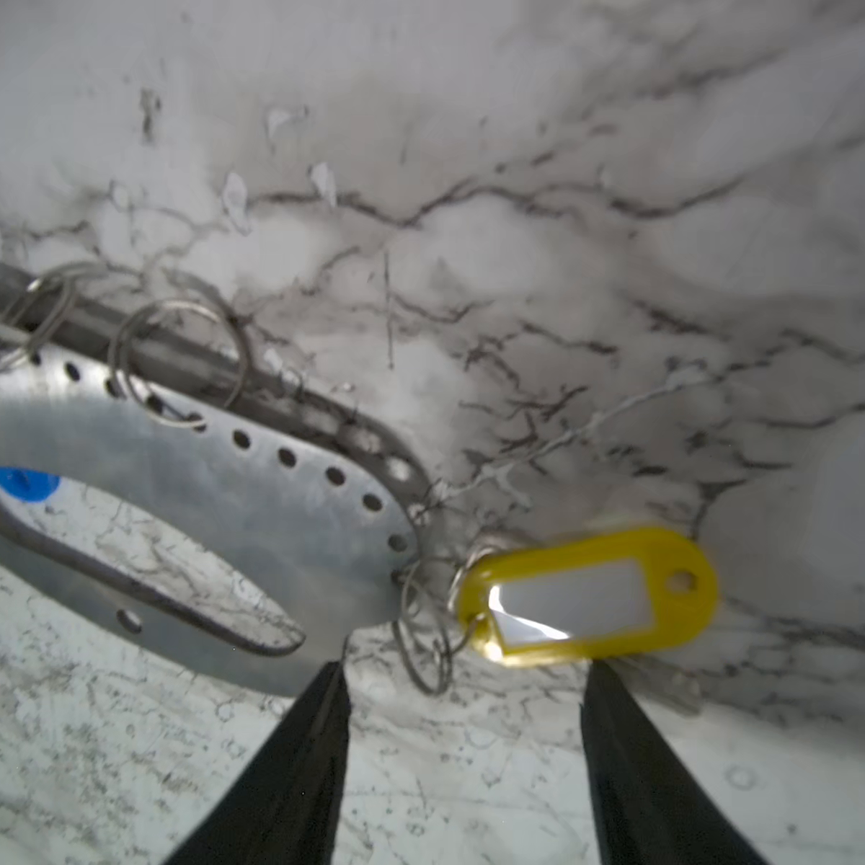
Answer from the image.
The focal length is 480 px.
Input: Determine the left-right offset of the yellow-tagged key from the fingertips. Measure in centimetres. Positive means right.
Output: 2.9
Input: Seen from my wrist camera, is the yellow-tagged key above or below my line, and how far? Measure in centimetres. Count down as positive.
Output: -2.0
